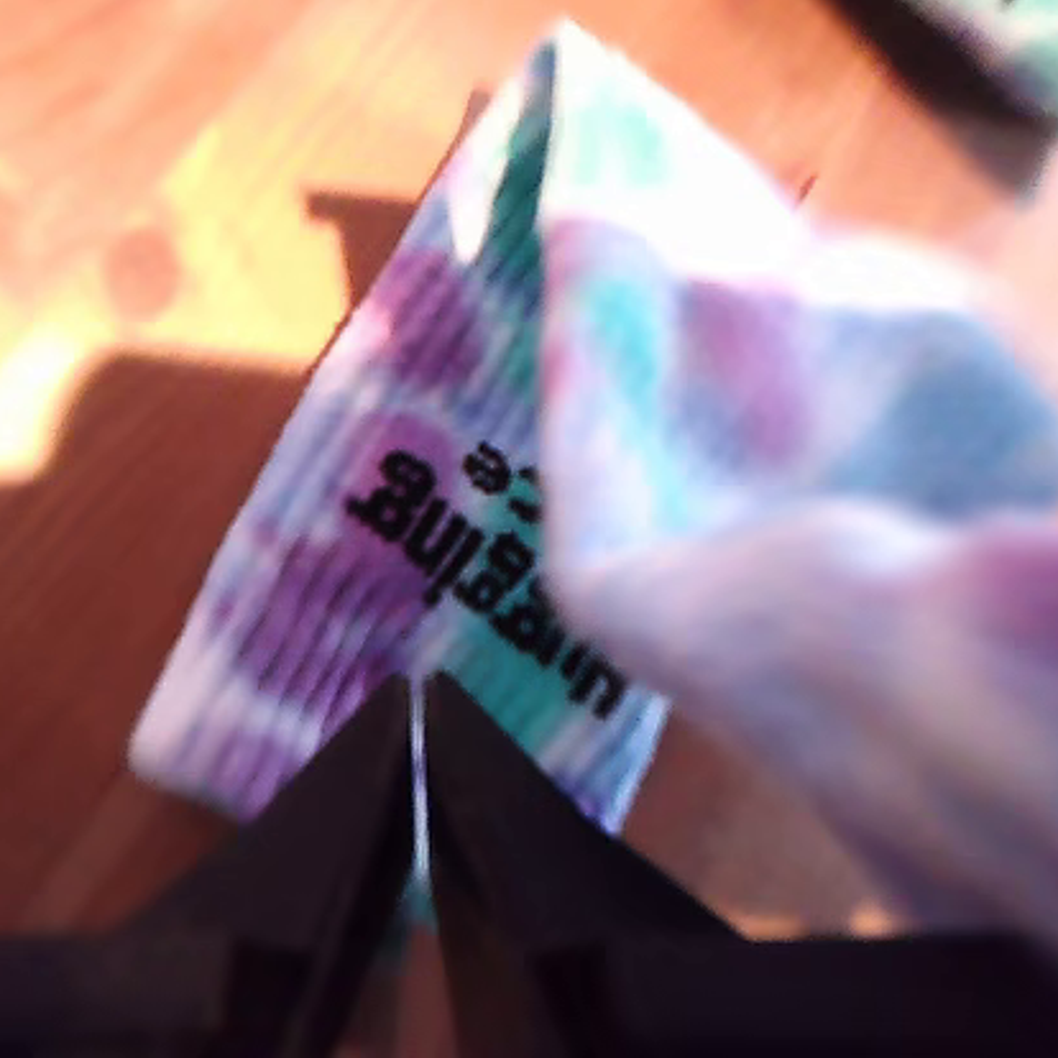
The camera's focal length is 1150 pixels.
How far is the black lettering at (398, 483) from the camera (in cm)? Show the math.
Actual size: about 1.3 cm
Endpoints: (369, 525), (417, 459)
Size in pixels = sqrt((417 - 369)^2 + (525 - 459)^2) = 82 px
Depth = focal length * actual size / size in pixels = 1150 * 1.3 / 82 = 18.2 cm
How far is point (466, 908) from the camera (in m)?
0.10
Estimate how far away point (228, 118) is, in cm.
17.6
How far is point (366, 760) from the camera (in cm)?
10.8
